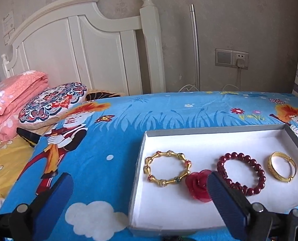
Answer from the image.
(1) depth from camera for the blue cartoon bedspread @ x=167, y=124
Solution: Roughly 35.3 cm
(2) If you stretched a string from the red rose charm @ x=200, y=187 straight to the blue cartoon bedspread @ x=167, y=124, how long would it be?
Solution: Roughly 18.5 cm
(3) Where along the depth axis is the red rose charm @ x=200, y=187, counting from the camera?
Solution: Roughly 18.5 cm
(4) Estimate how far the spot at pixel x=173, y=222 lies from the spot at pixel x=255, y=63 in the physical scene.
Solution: Roughly 83.3 cm
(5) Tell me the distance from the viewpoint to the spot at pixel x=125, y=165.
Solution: Roughly 25.7 cm
